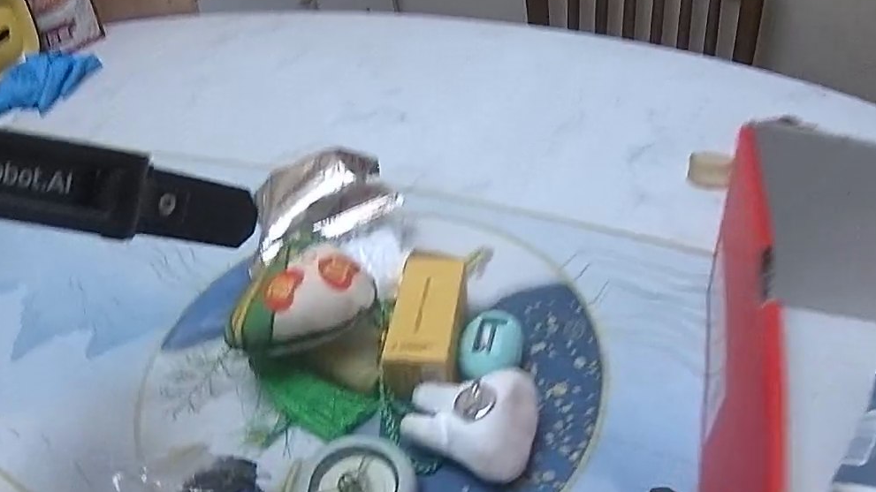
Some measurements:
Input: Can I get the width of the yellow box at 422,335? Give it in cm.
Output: approx. 3.4 centimetres
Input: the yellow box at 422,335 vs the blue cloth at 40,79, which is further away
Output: the blue cloth
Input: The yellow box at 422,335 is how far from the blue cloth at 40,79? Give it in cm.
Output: approx. 67.2 centimetres
